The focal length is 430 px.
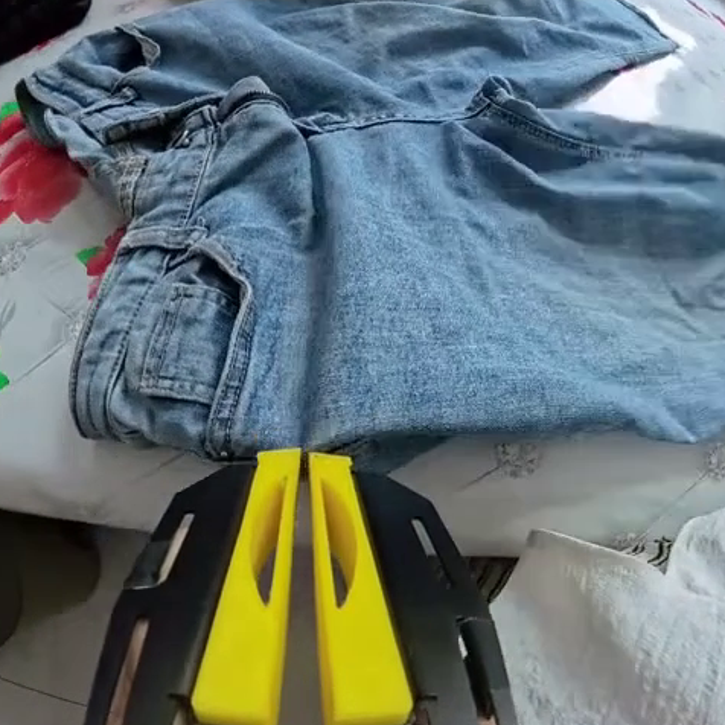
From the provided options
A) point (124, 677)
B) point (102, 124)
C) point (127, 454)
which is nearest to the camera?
point (124, 677)

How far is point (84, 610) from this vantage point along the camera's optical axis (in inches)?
34.40

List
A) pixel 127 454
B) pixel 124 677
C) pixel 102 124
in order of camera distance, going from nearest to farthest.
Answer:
pixel 124 677 < pixel 127 454 < pixel 102 124

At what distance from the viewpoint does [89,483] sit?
24.7 cm

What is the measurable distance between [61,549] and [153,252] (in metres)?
0.95

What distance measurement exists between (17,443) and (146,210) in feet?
0.64

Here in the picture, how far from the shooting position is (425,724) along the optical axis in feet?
0.17

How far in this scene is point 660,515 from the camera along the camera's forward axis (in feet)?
0.92

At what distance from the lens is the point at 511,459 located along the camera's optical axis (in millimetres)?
275

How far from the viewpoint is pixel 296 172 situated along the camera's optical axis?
0.931ft

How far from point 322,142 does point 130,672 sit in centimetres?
33.6

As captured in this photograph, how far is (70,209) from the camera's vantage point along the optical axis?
328 millimetres

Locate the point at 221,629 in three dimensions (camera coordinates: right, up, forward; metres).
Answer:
(-0.025, -0.046, 0.063)

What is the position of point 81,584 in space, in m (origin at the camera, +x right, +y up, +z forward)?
(-0.742, -0.556, 0.863)

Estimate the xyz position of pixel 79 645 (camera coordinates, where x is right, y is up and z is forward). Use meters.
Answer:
(-0.769, -0.739, 0.821)

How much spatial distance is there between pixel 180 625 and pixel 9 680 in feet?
4.67

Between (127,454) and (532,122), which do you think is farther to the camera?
(532,122)

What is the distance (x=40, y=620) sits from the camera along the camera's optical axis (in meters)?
0.81

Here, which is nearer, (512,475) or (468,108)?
(512,475)

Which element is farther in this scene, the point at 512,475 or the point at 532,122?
the point at 532,122

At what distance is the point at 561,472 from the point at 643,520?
8.8cm

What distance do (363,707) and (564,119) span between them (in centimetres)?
46.1

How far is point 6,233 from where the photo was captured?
313 mm
